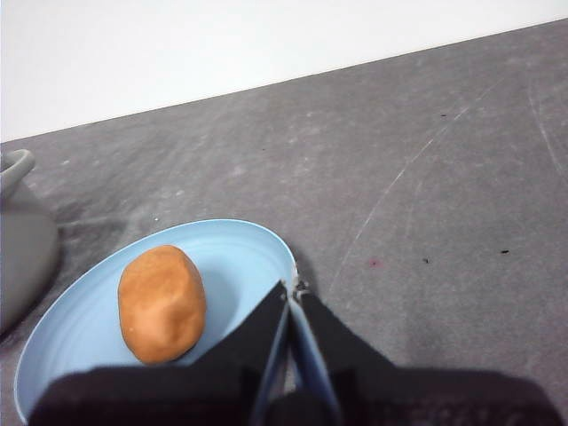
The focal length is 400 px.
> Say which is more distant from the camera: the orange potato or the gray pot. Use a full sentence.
Of the orange potato and the gray pot, the one farther from the camera is the gray pot.
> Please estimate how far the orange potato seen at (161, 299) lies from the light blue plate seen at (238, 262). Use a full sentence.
The segment joining the orange potato seen at (161, 299) and the light blue plate seen at (238, 262) has a length of 0.100 m.
